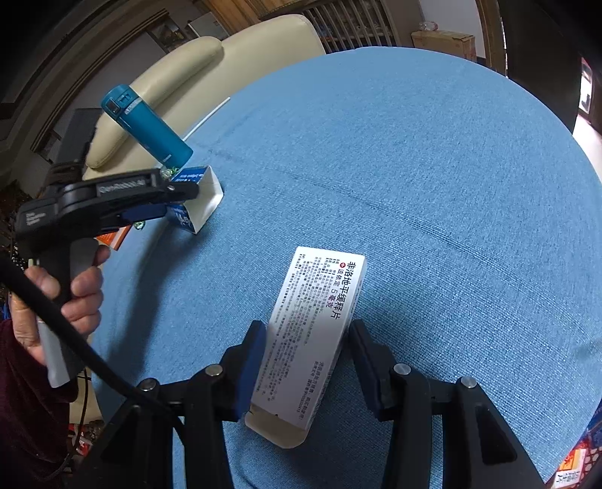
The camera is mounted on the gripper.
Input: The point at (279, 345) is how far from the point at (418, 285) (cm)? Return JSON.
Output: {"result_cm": 8.9}
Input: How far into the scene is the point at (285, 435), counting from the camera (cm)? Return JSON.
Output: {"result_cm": 11.1}
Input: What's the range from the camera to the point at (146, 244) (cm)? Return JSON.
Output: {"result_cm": 29.6}
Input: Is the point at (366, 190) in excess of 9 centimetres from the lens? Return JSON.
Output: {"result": true}
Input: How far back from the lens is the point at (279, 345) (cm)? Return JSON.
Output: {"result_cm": 13.4}
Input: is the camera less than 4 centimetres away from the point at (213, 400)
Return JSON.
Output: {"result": false}
